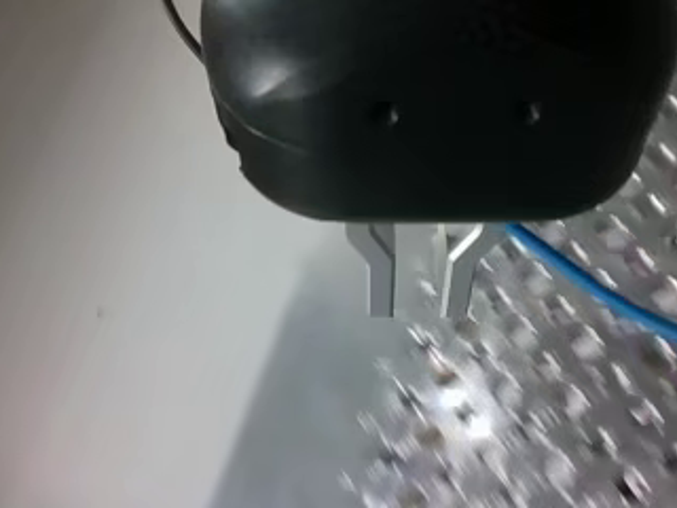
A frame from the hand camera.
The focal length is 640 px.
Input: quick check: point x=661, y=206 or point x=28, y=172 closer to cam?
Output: Point x=661, y=206.
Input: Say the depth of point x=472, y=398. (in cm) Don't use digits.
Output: Twenty centimetres.
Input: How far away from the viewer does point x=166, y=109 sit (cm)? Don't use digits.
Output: Thirty-four centimetres.
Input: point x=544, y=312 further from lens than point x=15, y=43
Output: No.
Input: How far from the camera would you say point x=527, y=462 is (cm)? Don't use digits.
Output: Nineteen centimetres.
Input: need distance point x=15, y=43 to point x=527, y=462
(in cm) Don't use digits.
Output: Forty-two centimetres.
